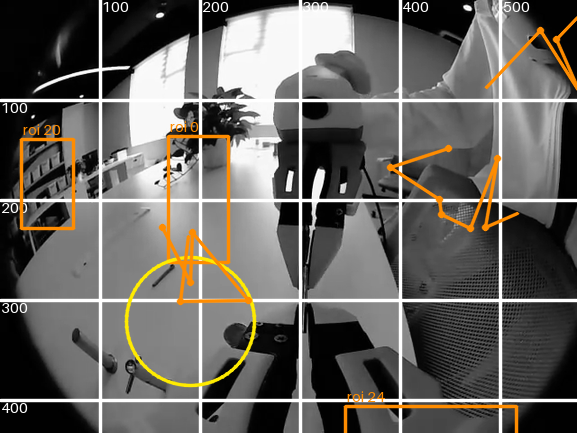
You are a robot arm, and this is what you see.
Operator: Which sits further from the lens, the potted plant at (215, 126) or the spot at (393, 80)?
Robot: I'd go with the spot at (393, 80).
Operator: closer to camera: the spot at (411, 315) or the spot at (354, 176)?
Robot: The spot at (354, 176) is in front.
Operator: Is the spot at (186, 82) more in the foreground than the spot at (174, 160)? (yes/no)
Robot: No.
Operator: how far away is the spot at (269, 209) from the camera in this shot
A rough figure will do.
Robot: Close to 0.41 m.
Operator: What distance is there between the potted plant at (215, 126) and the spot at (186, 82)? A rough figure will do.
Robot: It's about 2.54 m.
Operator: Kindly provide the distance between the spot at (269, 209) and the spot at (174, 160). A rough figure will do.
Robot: I get 1.00 m.
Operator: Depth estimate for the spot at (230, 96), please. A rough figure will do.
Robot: It's 0.63 m away.
